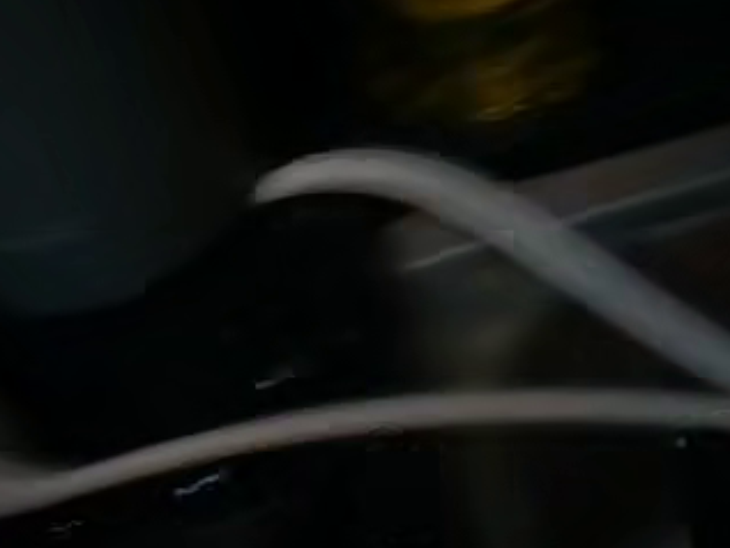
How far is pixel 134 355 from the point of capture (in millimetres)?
255

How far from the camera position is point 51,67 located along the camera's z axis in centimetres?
21.5

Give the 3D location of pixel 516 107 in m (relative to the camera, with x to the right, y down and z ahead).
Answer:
(0.049, -0.054, 0.305)

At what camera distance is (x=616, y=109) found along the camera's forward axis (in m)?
0.30

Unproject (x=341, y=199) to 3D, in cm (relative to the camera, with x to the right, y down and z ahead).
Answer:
(-0.6, -2.2, 28.2)

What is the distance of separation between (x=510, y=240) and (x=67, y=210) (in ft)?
0.41

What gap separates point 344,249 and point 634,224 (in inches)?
3.57

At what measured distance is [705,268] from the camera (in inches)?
11.35

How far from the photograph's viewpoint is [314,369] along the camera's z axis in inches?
9.67

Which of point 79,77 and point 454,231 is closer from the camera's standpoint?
point 79,77

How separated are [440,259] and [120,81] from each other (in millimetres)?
106

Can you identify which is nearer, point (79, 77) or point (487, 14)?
point (79, 77)

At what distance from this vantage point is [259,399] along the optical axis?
24.0cm

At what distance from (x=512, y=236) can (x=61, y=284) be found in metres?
0.13

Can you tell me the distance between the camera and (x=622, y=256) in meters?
0.28

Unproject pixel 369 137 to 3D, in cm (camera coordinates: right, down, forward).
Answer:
(0.2, -4.2, 29.7)

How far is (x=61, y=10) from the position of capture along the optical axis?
209 mm

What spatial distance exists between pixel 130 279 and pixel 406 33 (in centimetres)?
11.8

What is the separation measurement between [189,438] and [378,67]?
0.14 m

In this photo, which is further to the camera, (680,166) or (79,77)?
(680,166)

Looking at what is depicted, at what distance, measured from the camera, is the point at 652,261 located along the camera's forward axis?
0.945ft
